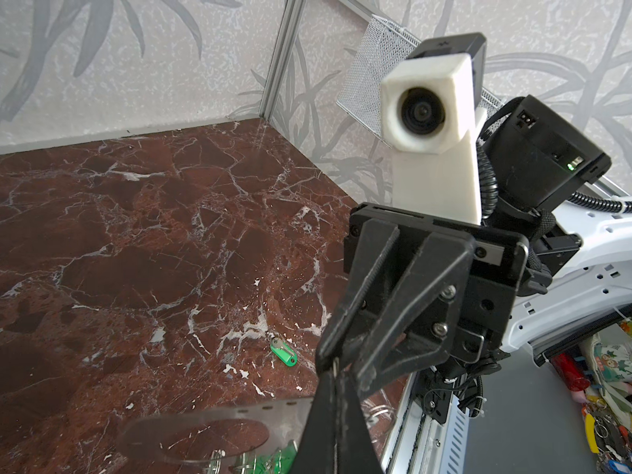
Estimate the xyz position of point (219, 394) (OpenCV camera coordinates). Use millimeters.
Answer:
(-124, 191, 357)

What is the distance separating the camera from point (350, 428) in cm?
6.8

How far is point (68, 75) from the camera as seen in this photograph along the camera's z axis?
48.1 cm

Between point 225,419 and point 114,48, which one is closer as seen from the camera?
point 225,419

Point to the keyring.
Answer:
(285,353)

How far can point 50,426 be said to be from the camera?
11.40 inches

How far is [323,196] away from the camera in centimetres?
71.9

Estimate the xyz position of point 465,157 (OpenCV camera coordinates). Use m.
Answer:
(0.071, -0.035, 0.121)

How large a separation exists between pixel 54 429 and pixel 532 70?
87.6 cm

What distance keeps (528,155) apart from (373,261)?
127 millimetres

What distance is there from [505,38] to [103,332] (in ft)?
2.686

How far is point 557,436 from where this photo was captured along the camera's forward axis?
522 mm

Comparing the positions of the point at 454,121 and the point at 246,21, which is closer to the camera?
the point at 454,121

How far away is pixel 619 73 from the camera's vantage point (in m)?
0.432

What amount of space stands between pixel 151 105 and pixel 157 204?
259 mm

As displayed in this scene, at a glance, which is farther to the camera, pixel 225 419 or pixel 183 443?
pixel 225 419

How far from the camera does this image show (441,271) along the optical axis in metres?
0.115

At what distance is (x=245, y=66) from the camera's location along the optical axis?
73.7cm
